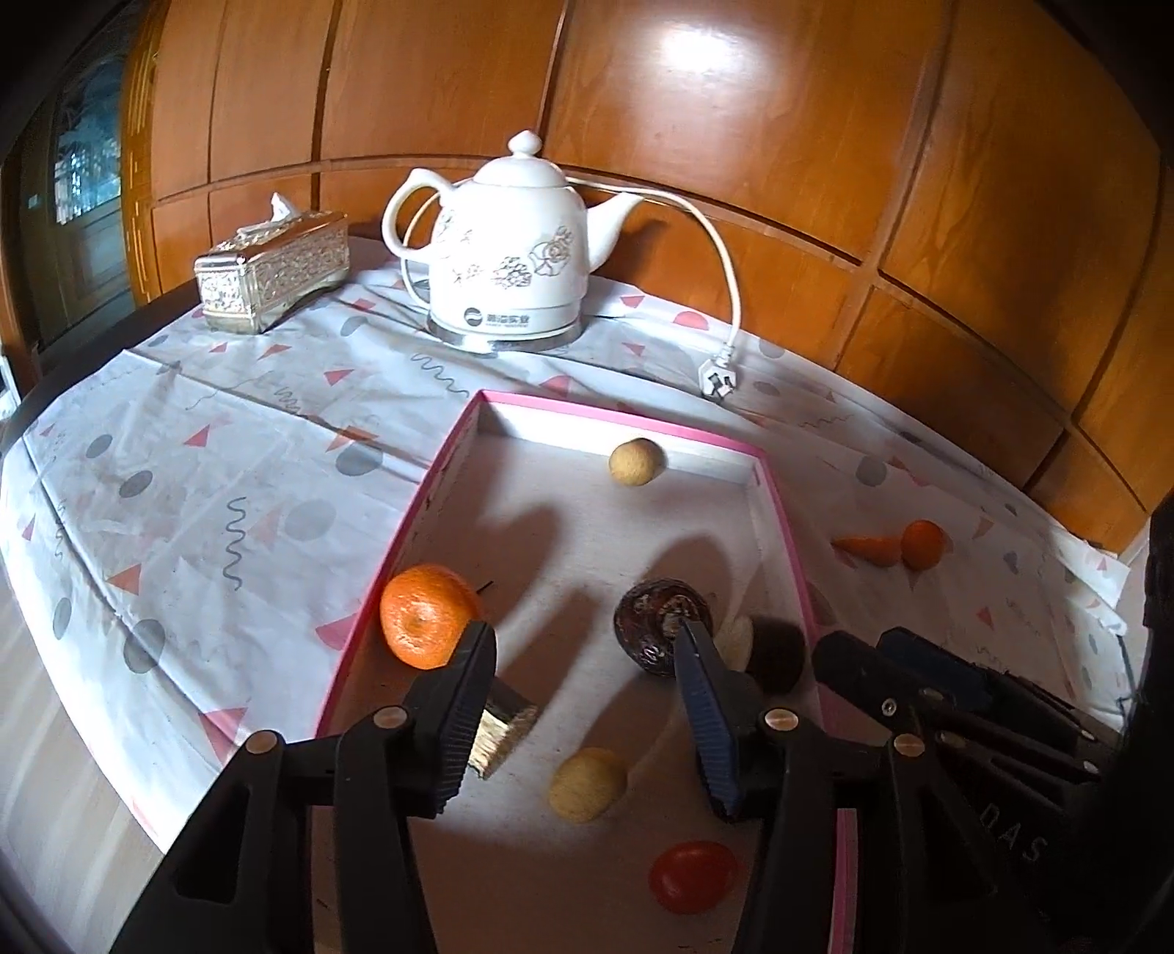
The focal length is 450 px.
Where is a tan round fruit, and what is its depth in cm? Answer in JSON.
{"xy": [637, 462], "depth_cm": 25.4}
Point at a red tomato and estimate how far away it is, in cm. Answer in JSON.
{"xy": [692, 875], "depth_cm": 11.0}
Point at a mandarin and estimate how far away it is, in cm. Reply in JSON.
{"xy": [425, 616], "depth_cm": 15.1}
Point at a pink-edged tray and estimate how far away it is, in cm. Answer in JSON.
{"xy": [439, 476], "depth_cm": 22.2}
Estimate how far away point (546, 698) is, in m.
0.169
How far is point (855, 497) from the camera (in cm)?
31.7
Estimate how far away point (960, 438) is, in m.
0.421
